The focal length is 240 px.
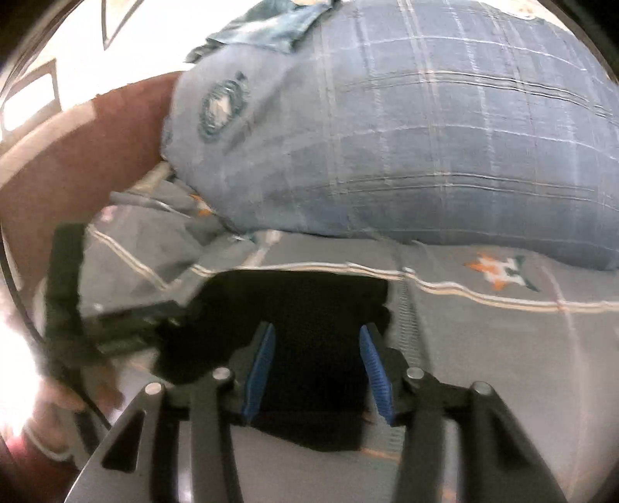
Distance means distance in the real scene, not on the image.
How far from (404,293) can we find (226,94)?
480 millimetres

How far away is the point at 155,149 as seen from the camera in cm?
53.7

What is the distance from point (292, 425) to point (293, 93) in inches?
17.26

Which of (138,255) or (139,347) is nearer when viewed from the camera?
(139,347)

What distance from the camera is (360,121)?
0.969ft

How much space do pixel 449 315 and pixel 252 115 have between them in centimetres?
43.5

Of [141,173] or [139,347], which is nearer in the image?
[139,347]

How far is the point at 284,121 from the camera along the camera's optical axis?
0.34m

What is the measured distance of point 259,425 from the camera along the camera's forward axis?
15.1 centimetres

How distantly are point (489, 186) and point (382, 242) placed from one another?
0.614ft

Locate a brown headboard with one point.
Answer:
[77,154]

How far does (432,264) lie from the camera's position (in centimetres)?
27.5

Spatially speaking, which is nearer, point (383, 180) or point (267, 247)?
point (383, 180)

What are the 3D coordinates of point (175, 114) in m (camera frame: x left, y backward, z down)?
(0.352, -0.435, -0.384)

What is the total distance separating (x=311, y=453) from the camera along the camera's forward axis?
5.43 inches

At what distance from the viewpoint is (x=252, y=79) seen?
331 mm

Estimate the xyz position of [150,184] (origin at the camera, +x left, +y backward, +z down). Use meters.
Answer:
(0.394, -0.446, -0.195)

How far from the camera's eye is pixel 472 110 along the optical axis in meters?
0.22
